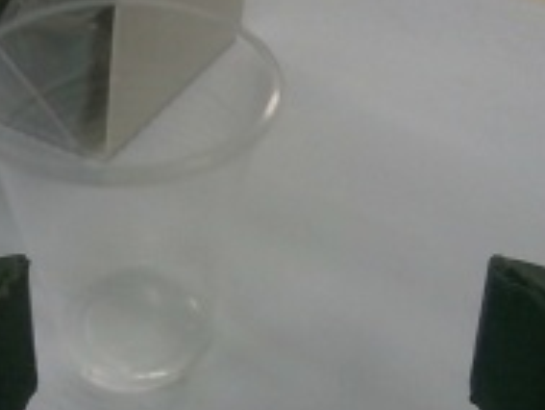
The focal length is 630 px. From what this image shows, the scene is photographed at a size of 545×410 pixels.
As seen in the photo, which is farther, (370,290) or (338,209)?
(338,209)

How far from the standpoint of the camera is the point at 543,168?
29.1cm

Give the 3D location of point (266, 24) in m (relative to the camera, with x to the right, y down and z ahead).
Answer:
(-0.004, -0.099, 0.354)

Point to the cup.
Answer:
(119, 192)

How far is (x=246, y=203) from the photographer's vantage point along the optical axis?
0.819 feet

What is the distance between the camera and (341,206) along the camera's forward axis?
0.837 feet

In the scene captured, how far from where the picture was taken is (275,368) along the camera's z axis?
19.7cm

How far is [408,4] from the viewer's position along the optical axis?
0.392m

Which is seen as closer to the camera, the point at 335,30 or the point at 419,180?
the point at 419,180

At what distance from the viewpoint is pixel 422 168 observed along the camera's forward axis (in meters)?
0.279

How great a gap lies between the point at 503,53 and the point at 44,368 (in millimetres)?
292

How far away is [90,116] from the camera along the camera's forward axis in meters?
0.241

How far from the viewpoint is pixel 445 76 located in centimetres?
33.7

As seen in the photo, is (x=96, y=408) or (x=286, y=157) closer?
(x=96, y=408)

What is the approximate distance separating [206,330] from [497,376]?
12.2cm

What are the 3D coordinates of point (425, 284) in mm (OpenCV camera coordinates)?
(54, 29, 232)

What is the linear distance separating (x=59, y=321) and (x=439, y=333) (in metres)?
0.125

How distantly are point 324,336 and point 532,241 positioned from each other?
0.328ft
